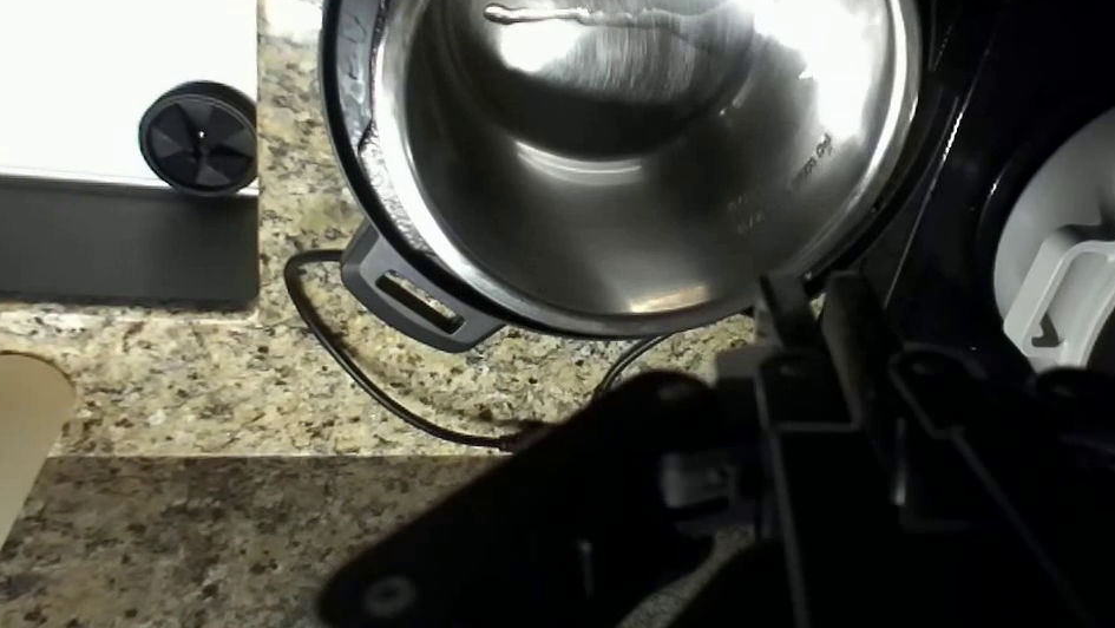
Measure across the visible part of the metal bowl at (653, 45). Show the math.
Actual size ≈ 19.7 cm
Opposite edges: (373, 81), (917, 81)
Size in the image = 917 - 373 = 544 px
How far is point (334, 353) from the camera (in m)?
0.578
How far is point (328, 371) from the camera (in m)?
0.590
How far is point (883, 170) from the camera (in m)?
0.347
